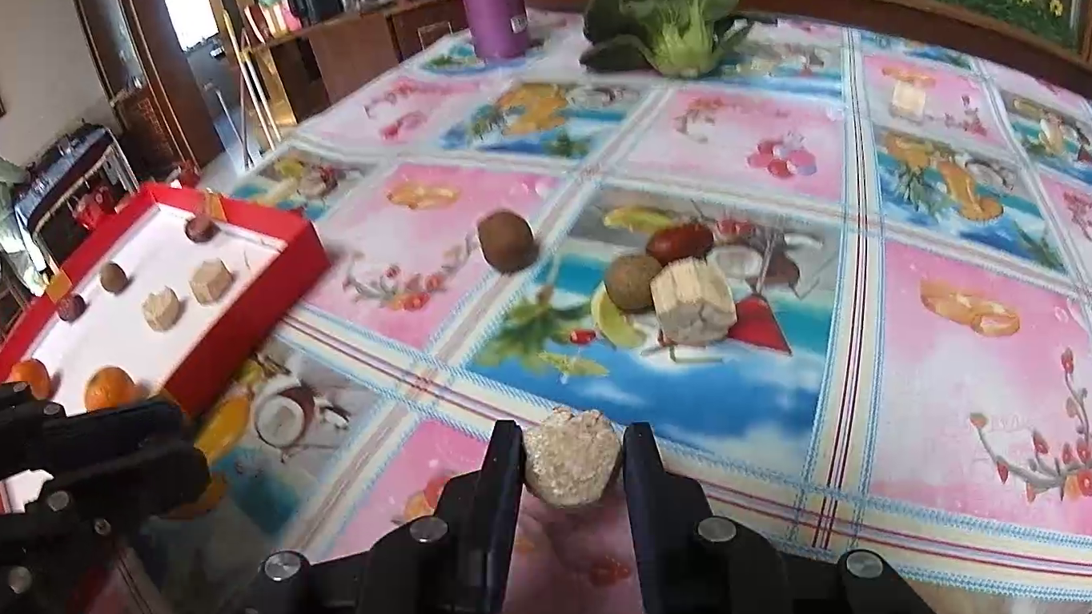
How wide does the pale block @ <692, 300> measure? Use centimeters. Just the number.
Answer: 2.7
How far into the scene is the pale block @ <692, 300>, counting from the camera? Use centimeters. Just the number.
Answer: 15.5
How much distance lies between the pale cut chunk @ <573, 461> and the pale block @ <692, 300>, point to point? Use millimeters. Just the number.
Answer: 69
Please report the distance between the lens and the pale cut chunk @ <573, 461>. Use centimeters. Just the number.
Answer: 11.3
